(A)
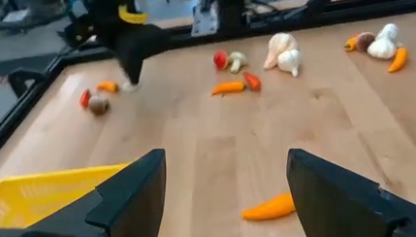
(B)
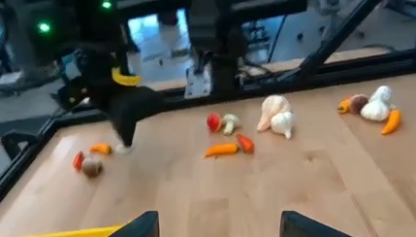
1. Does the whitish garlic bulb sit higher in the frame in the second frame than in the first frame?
no
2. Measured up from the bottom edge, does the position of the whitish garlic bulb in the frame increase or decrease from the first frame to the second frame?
decrease
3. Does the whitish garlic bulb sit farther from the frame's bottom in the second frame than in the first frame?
no
